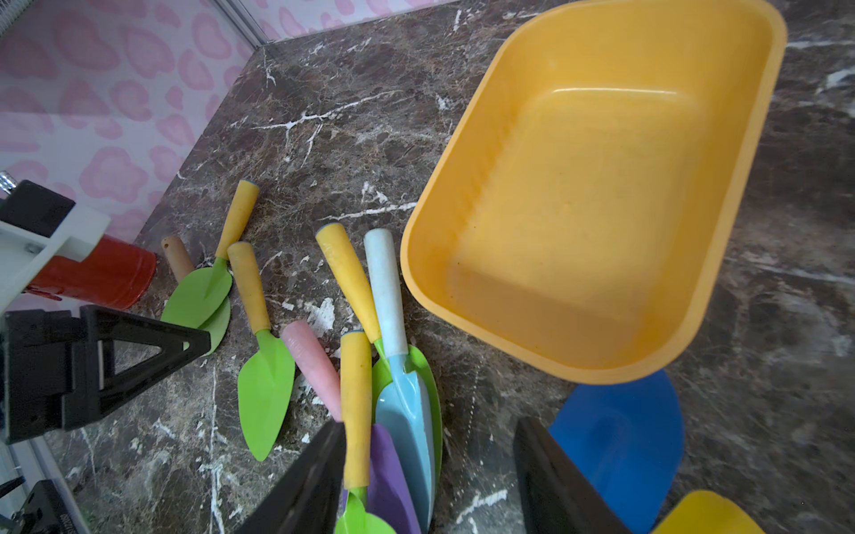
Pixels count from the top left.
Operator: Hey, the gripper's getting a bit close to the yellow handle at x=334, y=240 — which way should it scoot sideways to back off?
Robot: Right
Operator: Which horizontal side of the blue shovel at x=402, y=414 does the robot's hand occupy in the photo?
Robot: Right
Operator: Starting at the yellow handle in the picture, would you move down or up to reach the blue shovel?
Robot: Down
